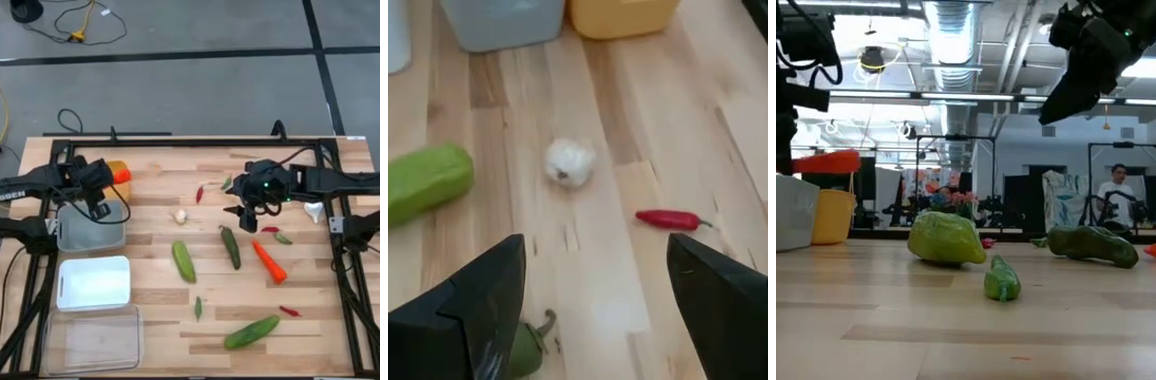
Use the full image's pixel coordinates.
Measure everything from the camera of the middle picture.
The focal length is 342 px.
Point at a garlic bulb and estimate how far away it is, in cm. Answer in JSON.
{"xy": [570, 161], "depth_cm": 28.4}
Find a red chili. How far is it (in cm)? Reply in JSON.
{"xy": [672, 220], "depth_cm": 29.1}
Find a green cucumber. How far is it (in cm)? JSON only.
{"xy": [397, 190], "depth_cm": 26.1}
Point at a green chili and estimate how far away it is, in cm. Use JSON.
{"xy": [526, 345], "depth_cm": 22.5}
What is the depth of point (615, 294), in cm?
27.1
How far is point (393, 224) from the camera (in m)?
0.289
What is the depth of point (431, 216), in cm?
29.5
